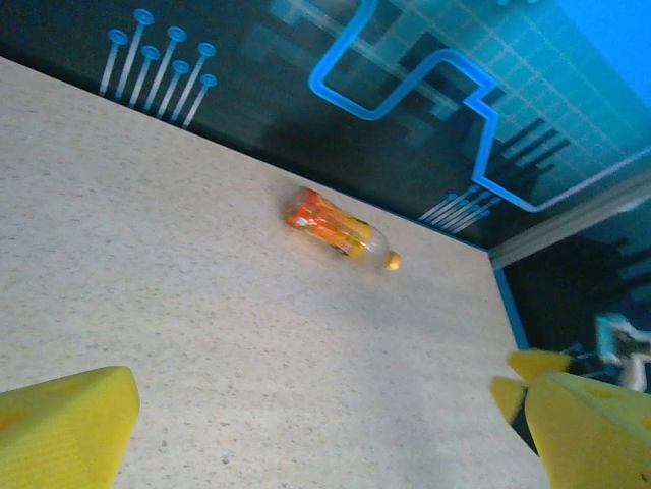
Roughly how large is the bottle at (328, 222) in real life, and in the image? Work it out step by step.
Physical size ≈ 20.9 cm
Edge pixels: (288, 201), (401, 260)
Size in pixels = √((401 - 288)² + (260 - 201)²) = 127 px
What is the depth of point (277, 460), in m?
0.43
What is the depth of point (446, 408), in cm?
62.0
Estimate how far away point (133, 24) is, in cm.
44.8
